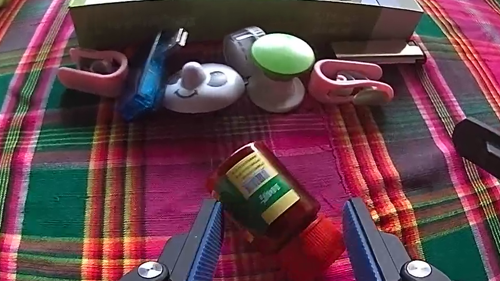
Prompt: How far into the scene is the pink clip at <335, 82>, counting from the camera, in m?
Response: about 0.18 m

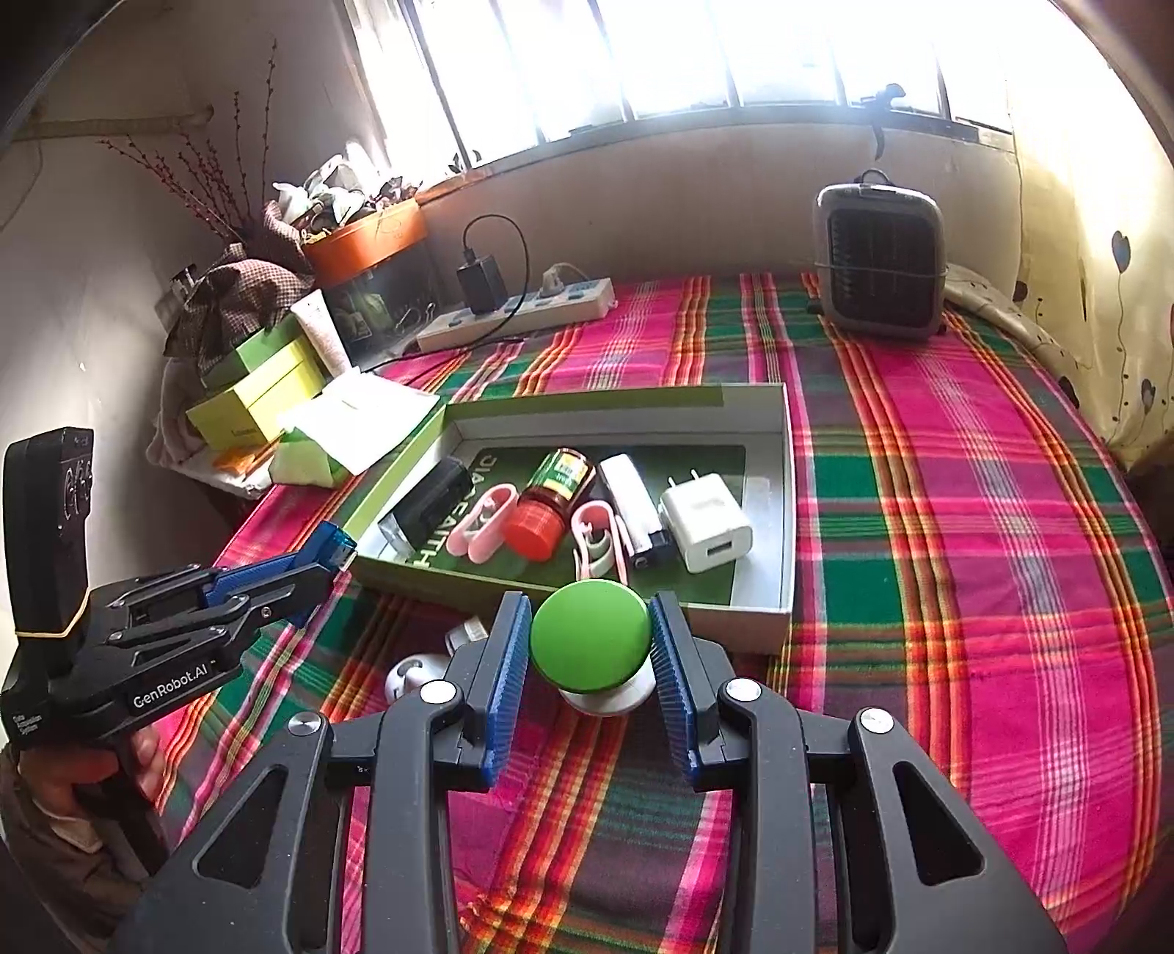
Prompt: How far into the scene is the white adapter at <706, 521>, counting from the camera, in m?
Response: about 0.20 m

